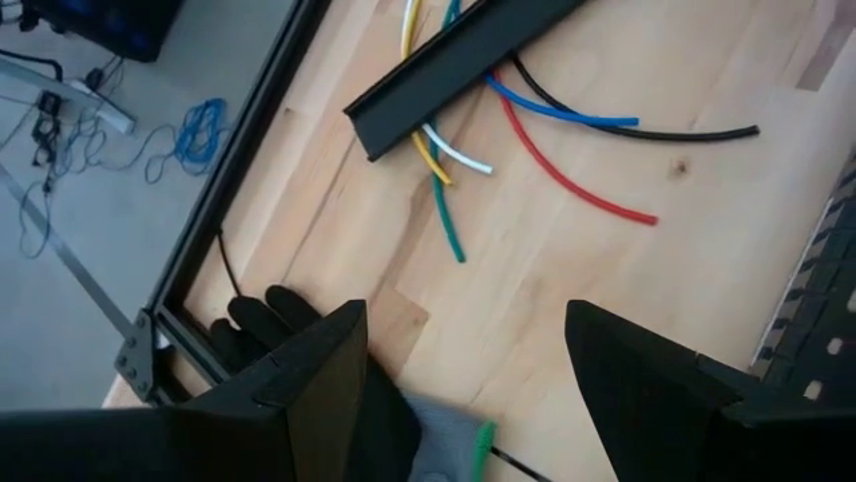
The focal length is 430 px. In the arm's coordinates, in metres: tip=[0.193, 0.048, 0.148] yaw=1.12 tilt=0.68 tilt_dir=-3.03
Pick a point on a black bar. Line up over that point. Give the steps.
Black bar: at (500, 24)
Where the gripper would land: (559, 330)
Gap right in the image ~ -0.023 m
Gap up in the image ~ 0.206 m
Image right, in the arm's axes = (cos(yaw), sin(yaw)) = (cos(1.12), sin(1.12)) = (0.436, 0.900)
Image up, in the arm's axes = (-sin(yaw), cos(yaw)) = (-0.900, 0.436)
Move = gap right * image right + gap up * image up = -0.023 * (0.436, 0.900) + 0.206 * (-0.900, 0.436) = (-0.195, 0.069) m
Goal = tip + move = (0.193, 0.048) + (-0.195, 0.069) = (-0.002, 0.117) m
Distance to move = sqrt((-0.195)**2 + 0.069**2) = 0.207 m
Lined up before the move (within 0.02 m)? 0.207 >= 0.02, so no
